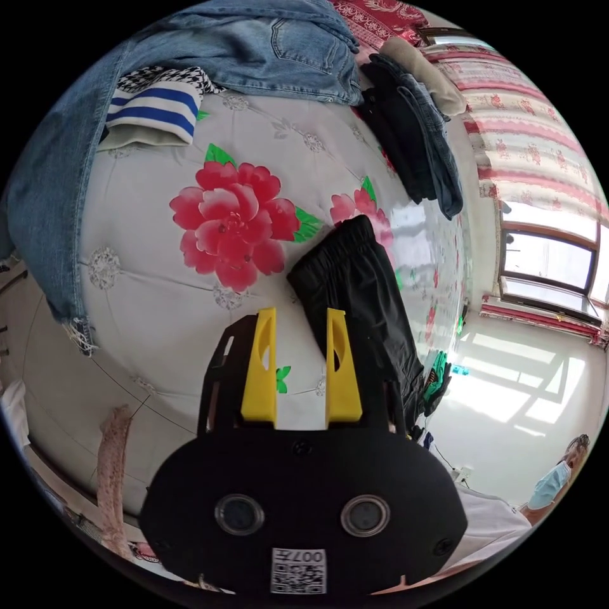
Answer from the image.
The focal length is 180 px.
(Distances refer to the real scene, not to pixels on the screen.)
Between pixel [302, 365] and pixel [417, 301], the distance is 0.42 meters.
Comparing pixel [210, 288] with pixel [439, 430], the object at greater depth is pixel [439, 430].
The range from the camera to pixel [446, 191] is 0.30 meters.
